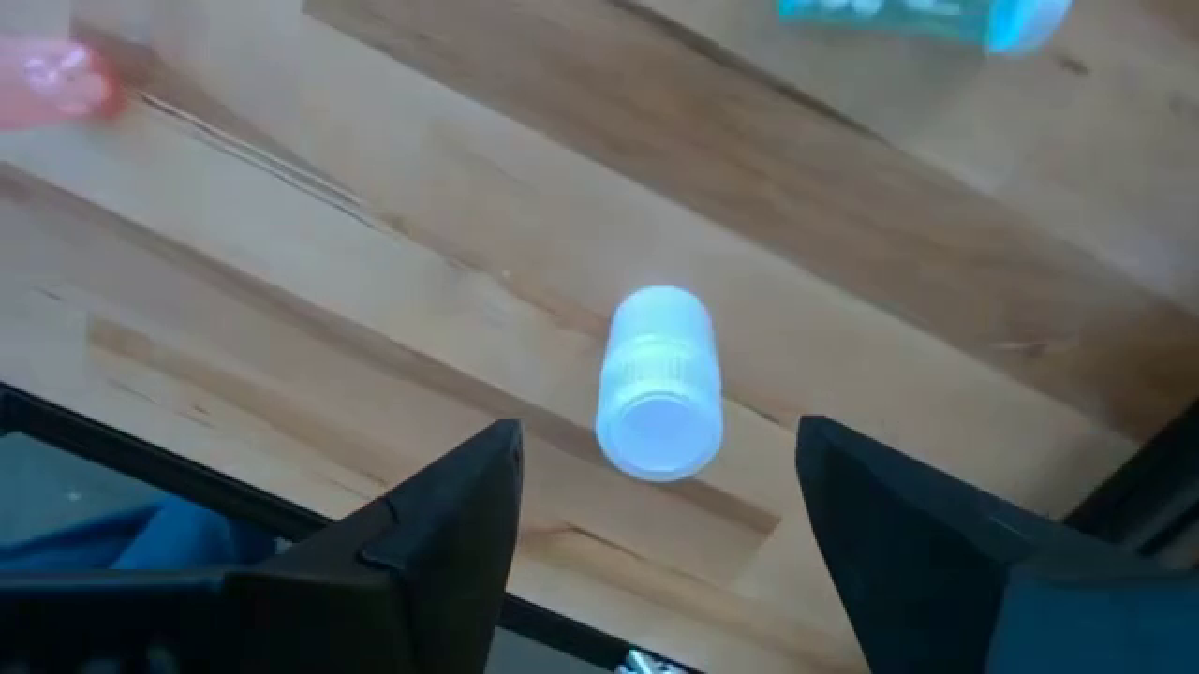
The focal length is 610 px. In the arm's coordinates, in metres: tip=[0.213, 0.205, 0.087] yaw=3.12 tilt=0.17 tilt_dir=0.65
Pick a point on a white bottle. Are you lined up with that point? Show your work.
White bottle: at (660, 418)
Going straight down, the gripper lands at: (686, 260)
Offset right in the picture ~ -0.003 m
Offset up in the picture ~ -0.014 m
Picture right, in the arm's axes = (cos(yaw), sin(yaw)) = (cos(3.12), sin(3.12)) = (-1.000, 0.022)
Picture up, in the arm's axes = (-sin(yaw), cos(yaw)) = (-0.022, -1.000)
Move = offset right * picture right + offset up * picture up = -0.003 * (-1.000, 0.022) + (-0.014) * (-0.022, -1.000) = (0.003, 0.014) m
New position = tip + move = (0.213, 0.205) + (0.003, 0.014) = (0.216, 0.219) m
Length of the move = sqrt(0.003**2 + 0.014**2) = 0.014 m
Lined up (within 0.02 m)? 0.014 < 0.02, so yes
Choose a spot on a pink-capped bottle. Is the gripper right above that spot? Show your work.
Pink-capped bottle: at (60, 87)
Going straight down, the gripper lands at: (686, 260)
Offset right in the picture ~ -0.194 m
Offset up in the picture ~ 0.051 m
Picture right, in the arm's axes = (cos(yaw), sin(yaw)) = (cos(3.12), sin(3.12)) = (-1.000, 0.022)
Picture up, in the arm's axes = (-sin(yaw), cos(yaw)) = (-0.022, -1.000)
Move = offset right * picture right + offset up * picture up = -0.194 * (-1.000, 0.022) + 0.051 * (-0.022, -1.000) = (0.193, -0.055) m
New position = tip + move = (0.213, 0.205) + (0.193, -0.055) = (0.406, 0.150) m
Length of the move = sqrt(0.193**2 + (-0.055)**2) = 0.201 m
Lined up (within 0.02 m)? 0.201 >= 0.02, so no
